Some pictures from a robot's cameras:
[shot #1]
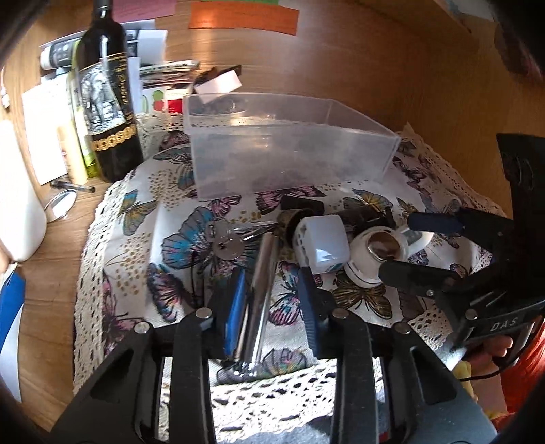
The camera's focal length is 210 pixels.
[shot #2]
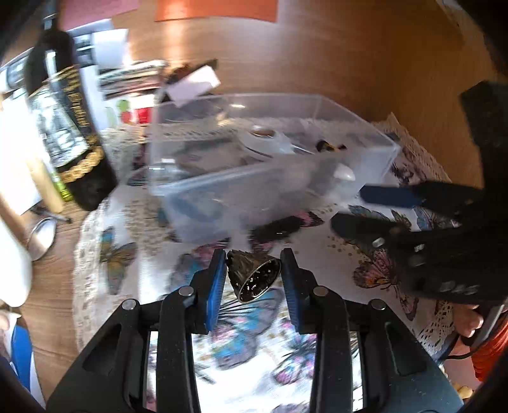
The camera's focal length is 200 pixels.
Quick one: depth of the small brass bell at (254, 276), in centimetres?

10.3

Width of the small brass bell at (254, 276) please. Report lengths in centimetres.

2.9

